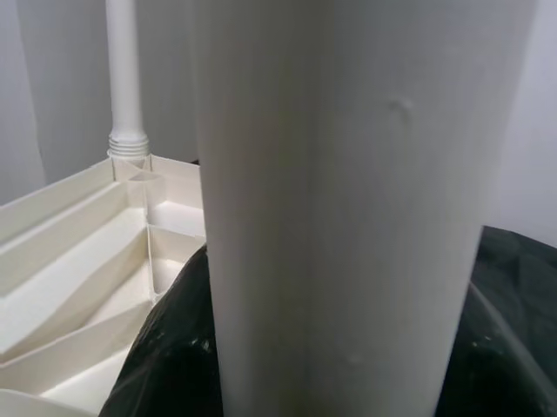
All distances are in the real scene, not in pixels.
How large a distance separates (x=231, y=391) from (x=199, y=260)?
2.5cm

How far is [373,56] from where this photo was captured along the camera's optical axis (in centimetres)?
4.7

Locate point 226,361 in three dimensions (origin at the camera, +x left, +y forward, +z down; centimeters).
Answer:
(1.0, 6.2, 2.8)

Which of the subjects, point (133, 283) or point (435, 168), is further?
point (133, 283)

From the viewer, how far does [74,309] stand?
249 mm

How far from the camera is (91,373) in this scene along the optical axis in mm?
214

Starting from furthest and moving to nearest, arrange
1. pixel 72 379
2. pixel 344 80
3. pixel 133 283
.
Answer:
pixel 133 283 > pixel 72 379 > pixel 344 80

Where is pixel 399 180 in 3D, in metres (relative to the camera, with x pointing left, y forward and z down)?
(-0.018, 0.053, -0.004)

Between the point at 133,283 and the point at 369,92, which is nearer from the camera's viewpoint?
the point at 369,92

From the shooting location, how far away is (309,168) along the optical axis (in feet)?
0.17

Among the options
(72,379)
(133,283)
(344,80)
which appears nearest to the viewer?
(344,80)

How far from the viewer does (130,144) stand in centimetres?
38.6

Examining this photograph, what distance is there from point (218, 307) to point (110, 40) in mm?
387

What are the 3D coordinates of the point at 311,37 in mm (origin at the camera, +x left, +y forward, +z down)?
(-4, 46, -22)

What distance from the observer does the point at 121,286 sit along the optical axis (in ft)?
0.92

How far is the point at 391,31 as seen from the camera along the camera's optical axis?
4.6cm

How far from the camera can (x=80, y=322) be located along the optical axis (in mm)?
240

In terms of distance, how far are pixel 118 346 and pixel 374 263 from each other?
0.761ft

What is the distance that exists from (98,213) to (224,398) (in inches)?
13.75

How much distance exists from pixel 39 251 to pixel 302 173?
319mm

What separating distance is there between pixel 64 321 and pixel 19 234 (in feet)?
0.39

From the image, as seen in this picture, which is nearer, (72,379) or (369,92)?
(369,92)

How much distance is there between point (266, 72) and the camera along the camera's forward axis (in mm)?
50
